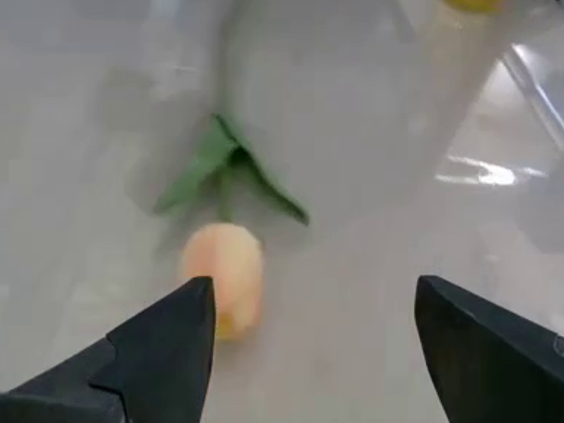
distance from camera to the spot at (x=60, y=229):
20.8 centimetres
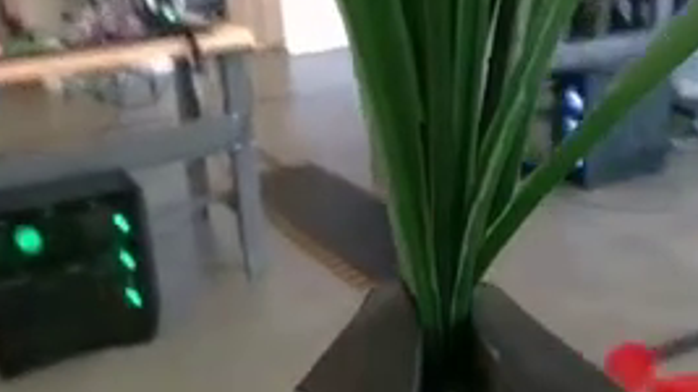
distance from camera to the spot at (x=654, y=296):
269.8 centimetres
